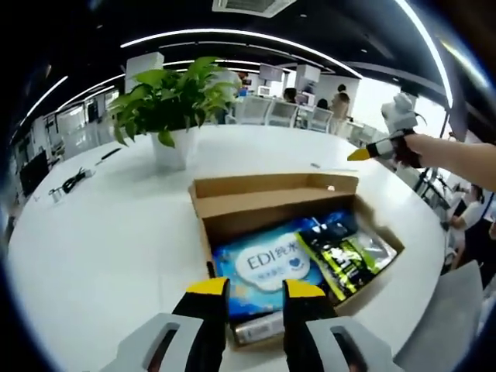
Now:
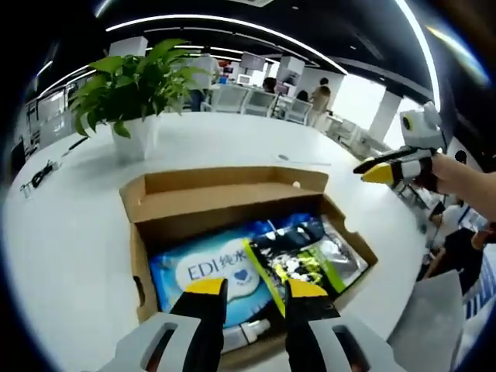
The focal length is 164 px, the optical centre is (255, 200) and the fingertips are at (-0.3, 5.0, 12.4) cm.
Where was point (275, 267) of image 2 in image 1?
[323, 254]
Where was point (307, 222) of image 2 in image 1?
[343, 218]
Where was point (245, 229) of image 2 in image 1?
[294, 225]
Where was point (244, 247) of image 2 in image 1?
[296, 239]
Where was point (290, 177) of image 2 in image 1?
[325, 181]
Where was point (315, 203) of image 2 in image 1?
[349, 202]
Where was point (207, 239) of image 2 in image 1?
[262, 234]
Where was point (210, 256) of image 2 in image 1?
[267, 247]
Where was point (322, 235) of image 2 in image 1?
[357, 229]
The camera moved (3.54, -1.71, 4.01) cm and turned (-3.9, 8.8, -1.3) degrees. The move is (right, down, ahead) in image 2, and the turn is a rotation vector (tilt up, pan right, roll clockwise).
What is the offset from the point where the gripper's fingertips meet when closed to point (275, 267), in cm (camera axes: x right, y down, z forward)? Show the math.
Match in image 1: (323, 254)
Lens distortion: small
Without the rotation = (323, 254) rotated by (3.9, -8.8, 1.3) degrees = (293, 241)
Disparity in y = 241 - 267 = -26 px
Pixels from centre = 241 - 200 = 41 px
Depth = (focal length * move down - pixels from centre * move ahead) / disparity = (164 * (-1.71) - 41 * 4.01) / (-26) = (-280.44 - 164.41) / (-26) = -444.85 / (-26) = 17.1 cm
Right of the camera: about 2.2 cm
Down from the camera: about 7.4 cm
Offset = (right, down, depth) - fingertips = (2.2, 7.4, 17.1) - (-0.3, 5.0, 12.4) = (2.5, 2.4, 4.7) cm
Between the fingers? no
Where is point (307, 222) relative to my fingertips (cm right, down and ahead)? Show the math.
Match in image 1: (343, 218)
Lens distortion: too large to triangulate
Depth by eye: about 24.8 cm
Right of the camera: about 8.1 cm
Down from the camera: about 3.4 cm
Offset = (right, down, depth) - fingertips = (8.1, 3.4, 24.8) - (-0.3, 5.0, 12.4) = (8.4, -1.6, 12.4) cm
Between the fingers? no
